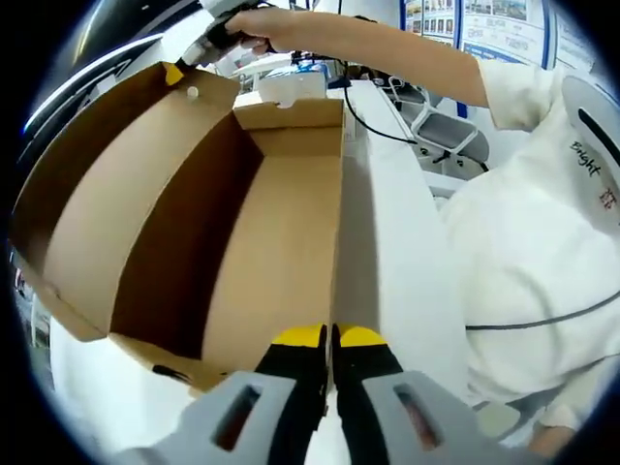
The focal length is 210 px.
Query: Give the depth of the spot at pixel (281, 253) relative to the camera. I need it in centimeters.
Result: 20.5 centimeters from the camera.
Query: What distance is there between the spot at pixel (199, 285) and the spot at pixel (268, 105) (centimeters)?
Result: About 23.2 centimeters.
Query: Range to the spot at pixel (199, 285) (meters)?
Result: Maybe 0.187 meters.
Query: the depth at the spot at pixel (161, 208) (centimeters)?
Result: About 14.0 centimeters from the camera.
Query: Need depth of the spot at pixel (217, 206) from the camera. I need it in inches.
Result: About 8.9 inches from the camera.
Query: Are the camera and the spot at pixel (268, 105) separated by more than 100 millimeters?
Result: yes
